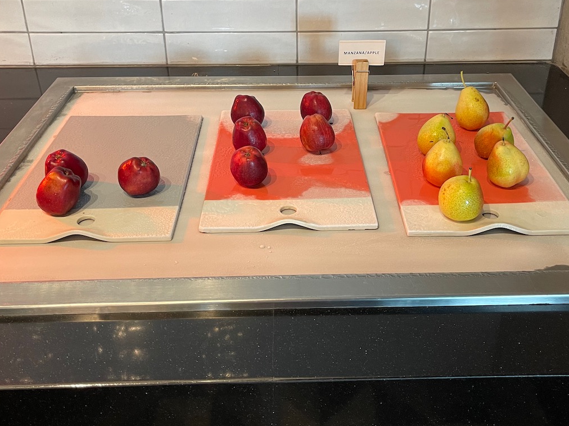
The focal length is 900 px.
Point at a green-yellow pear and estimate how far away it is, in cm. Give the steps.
Position in the image: (471, 108)
Opposite edges: (463, 72), (474, 129)
Size in the image = sqrt((474 - 463)^2 + (129 - 72)^2) = 58 px
True size ≈ 9.8 cm
Distance = focal length * true size / size in the image = 900 * 9.8 / 58 = 152.1 cm
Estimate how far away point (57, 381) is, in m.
1.104
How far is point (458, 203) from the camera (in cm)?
128.9
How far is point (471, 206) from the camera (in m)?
1.290
